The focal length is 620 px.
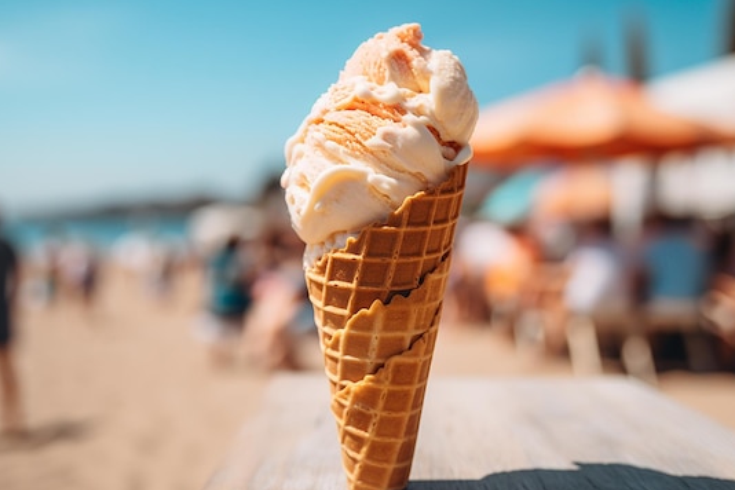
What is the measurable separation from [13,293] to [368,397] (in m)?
4.57

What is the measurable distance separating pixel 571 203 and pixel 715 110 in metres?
2.11

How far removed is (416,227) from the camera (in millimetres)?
1519

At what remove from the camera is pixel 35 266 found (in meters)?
29.5

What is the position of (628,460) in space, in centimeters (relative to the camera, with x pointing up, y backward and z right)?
(-60, -171, 73)

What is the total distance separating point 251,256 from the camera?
8388mm

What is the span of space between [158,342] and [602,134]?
22.6 ft

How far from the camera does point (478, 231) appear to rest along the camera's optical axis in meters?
9.72

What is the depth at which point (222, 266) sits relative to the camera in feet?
22.7

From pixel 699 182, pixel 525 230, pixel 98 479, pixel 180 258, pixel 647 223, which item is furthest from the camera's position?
pixel 180 258

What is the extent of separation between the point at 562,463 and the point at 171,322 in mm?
10859

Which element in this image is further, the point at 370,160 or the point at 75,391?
the point at 75,391

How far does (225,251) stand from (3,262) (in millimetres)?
2322

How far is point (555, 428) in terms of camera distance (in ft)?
6.56

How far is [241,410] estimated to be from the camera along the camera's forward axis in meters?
5.45

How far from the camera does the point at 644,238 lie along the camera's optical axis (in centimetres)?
607

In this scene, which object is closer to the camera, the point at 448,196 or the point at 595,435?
the point at 448,196

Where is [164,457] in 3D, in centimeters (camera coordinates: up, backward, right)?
(-148, -428, -141)

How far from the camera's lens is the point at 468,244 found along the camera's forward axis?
970 cm

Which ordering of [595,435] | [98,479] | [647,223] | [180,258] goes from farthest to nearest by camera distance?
[180,258] > [647,223] > [98,479] > [595,435]

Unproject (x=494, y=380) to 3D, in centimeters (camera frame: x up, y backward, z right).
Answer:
(-59, -270, 56)

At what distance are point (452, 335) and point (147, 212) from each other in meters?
76.4
